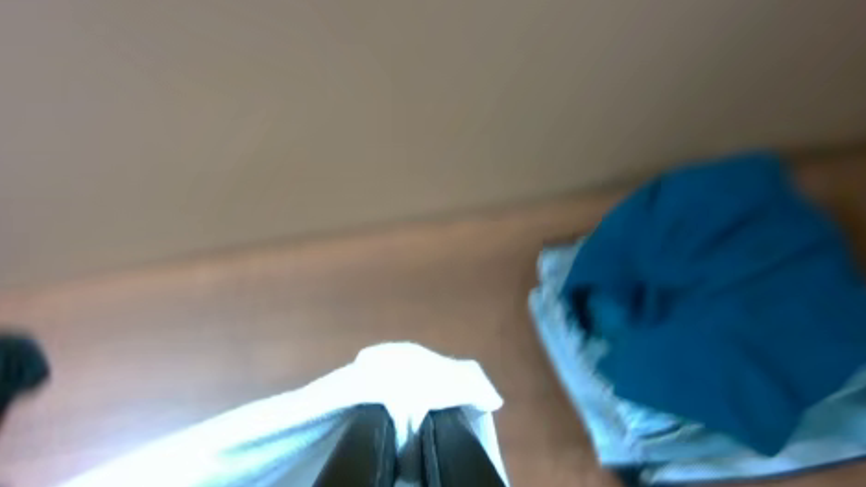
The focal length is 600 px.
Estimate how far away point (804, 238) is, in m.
0.491
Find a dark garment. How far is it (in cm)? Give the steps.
Pixel: (739, 316)
Edges: (634, 194), (805, 410)
Apparent size = sqrt((805 - 634)**2 + (410 - 194)**2) = 275 px
Real size ~ 22.3 cm
Distance = focal length * real size / apparent size = 600 * 22.3 / 275 = 48.7 cm
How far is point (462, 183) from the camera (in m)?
0.696
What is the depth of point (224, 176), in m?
0.681
